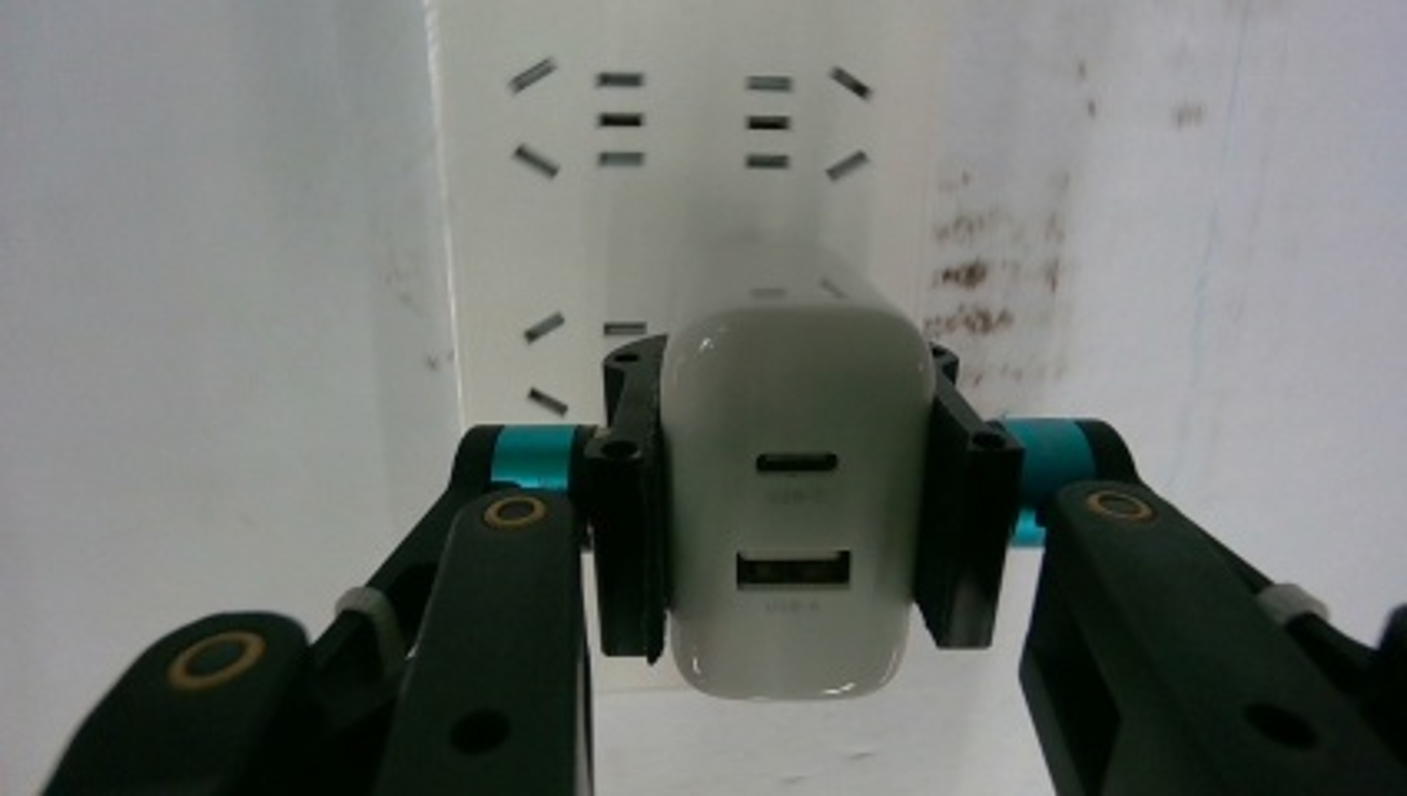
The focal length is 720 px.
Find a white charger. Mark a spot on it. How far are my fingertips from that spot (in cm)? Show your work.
Where the fingertips would meet: at (759, 439), depth ≈ 11.2 cm
White charger: at (798, 363), depth ≈ 8.4 cm
Ahead = object depth - fingertip depth = 8.4 - 11.2 = -2.8 cm
Right of the fingertips ≈ 0.2 cm
Down from the fingertips ≈ -1.0 cm
Straight-line distance = √(ahead² + right² + down²) = √((-2.8)² + 0.2² + (-1.0)²) = 3.0 cm
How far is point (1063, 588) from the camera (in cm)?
7.1
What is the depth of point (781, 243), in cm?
12.9
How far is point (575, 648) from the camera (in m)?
0.057
